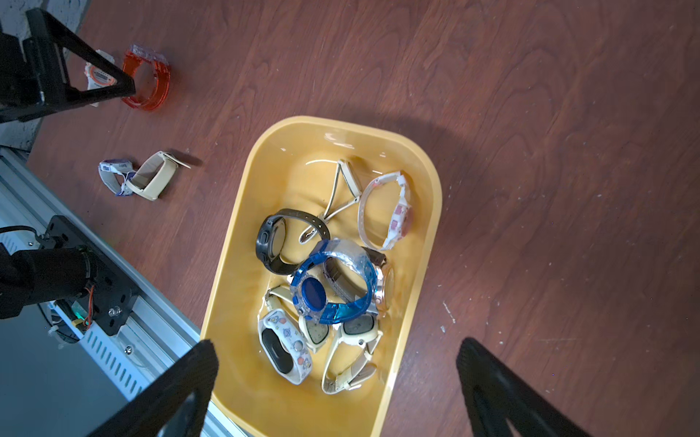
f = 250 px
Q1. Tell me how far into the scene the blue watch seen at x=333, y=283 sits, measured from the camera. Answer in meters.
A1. 0.227

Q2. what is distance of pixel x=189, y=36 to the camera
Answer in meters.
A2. 0.321

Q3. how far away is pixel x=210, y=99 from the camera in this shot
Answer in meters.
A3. 0.306

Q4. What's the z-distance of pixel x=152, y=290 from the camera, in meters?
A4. 0.313

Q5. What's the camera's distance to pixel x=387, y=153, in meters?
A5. 0.208

